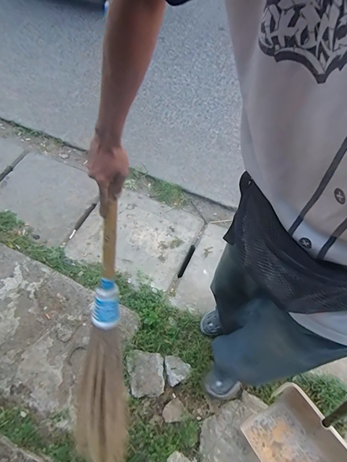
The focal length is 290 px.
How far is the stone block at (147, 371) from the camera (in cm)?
110.6
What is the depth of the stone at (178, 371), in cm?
112.7
